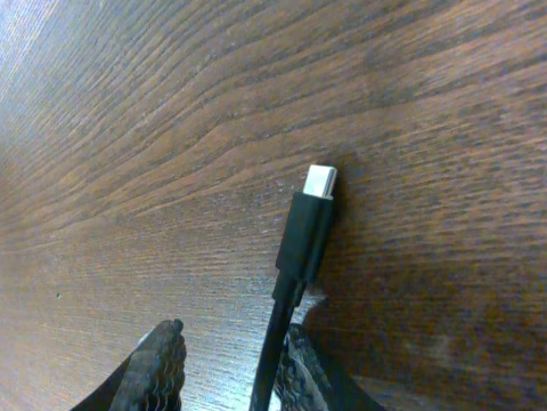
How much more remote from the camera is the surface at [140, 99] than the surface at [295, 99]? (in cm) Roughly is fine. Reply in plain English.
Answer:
About 4 cm further away.
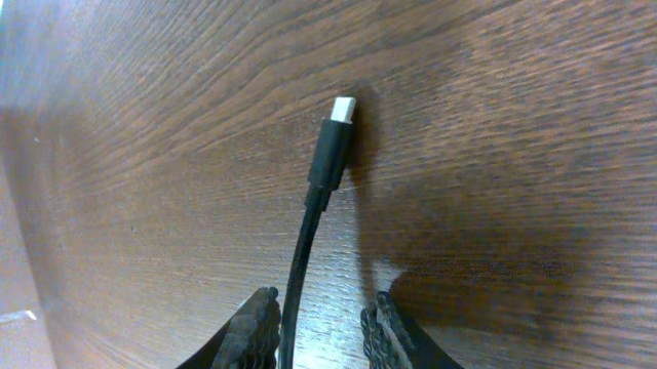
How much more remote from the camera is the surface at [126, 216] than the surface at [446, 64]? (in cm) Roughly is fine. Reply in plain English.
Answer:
About 16 cm further away.
